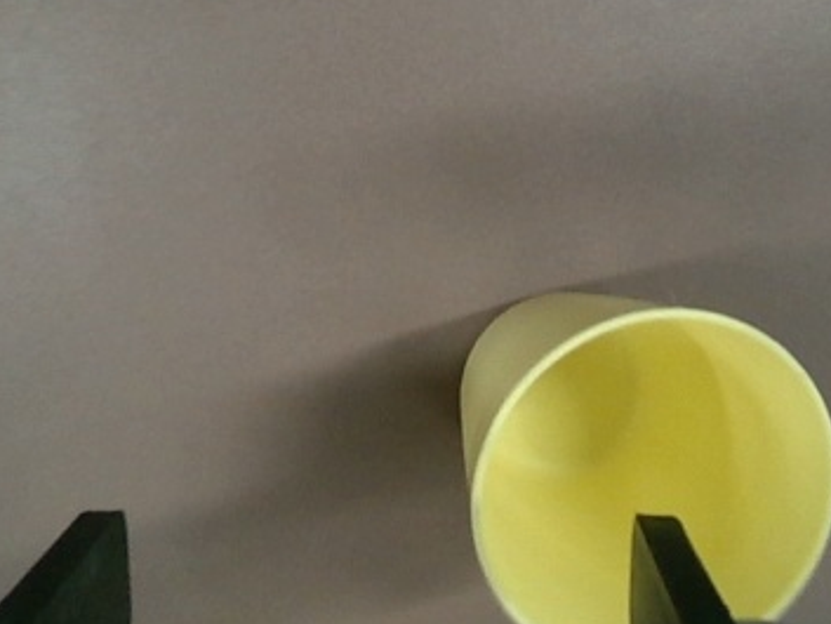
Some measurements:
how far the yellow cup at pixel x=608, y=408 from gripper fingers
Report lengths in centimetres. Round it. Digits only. 12
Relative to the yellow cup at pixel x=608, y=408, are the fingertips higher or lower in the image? lower
